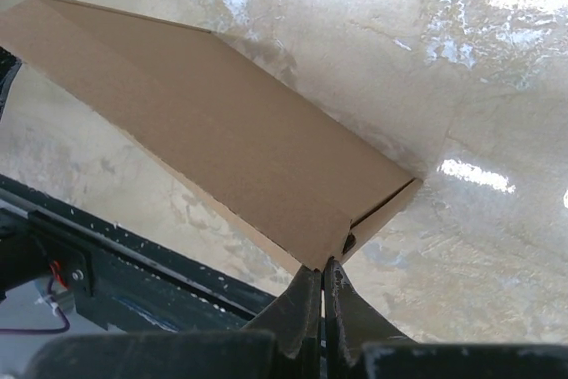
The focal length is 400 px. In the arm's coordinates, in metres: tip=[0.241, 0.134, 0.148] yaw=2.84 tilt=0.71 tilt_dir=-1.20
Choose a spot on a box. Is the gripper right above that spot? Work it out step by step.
Box: at (309, 191)
Spot straight below the gripper: (384, 209)
Error right in the image ≈ -0.015 m
Error up in the image ≈ 0.021 m
Image right, in the arm's axes = (cos(yaw), sin(yaw)) = (cos(2.84), sin(2.84)) = (-0.955, 0.297)
Image up, in the arm's axes = (-sin(yaw), cos(yaw)) = (-0.297, -0.955)
Move = error right × image right + error up × image up = -0.015 × (-0.955, 0.297) + 0.021 × (-0.297, -0.955) = (0.008, -0.025) m
Goal = tip + move = (0.241, 0.134) + (0.008, -0.025) = (0.249, 0.109) m
Length of the move = √(0.008² + (-0.025)²) = 0.026 m
Lined up (within 0.02 m)? 0.026 ≥ 0.02, so no
